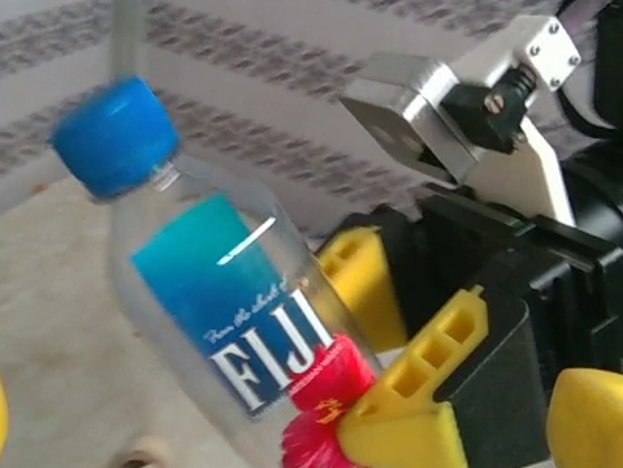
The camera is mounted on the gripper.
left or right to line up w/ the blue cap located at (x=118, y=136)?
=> left
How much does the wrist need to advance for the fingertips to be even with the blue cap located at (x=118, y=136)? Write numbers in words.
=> seven centimetres
